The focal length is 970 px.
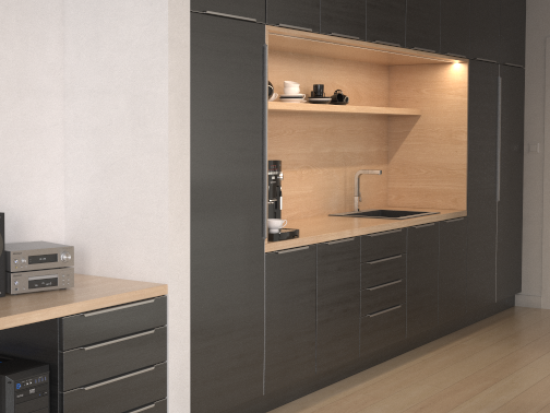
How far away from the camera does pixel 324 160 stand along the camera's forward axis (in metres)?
6.35

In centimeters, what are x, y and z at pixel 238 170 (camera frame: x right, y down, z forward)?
(-17, -16, 445)

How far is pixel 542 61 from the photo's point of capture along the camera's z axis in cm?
776

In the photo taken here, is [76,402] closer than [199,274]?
Yes

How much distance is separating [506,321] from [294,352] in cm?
286

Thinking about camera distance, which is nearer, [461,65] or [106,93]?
[106,93]

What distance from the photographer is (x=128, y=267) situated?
4151mm

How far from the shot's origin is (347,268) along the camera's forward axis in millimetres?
5405

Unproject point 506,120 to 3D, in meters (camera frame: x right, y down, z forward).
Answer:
(1.75, -0.65, 7.51)

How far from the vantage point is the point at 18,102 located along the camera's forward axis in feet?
13.3

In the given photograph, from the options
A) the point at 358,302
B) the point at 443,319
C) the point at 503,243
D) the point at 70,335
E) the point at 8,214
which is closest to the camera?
the point at 70,335

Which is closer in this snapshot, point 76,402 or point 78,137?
point 76,402

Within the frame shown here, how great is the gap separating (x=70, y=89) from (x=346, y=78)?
2706mm

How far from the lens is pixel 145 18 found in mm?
4020

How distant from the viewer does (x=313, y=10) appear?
4970 millimetres

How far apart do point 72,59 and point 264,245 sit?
127cm

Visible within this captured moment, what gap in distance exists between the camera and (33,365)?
11.5ft

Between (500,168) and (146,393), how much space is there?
425cm

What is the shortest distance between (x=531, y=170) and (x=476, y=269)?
4.01ft

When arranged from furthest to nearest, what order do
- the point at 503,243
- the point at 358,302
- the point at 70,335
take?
the point at 503,243 → the point at 358,302 → the point at 70,335

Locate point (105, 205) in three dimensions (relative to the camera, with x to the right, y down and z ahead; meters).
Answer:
(-0.74, 0.00, 4.20)

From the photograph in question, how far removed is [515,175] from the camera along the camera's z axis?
773cm

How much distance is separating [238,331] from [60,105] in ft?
4.33
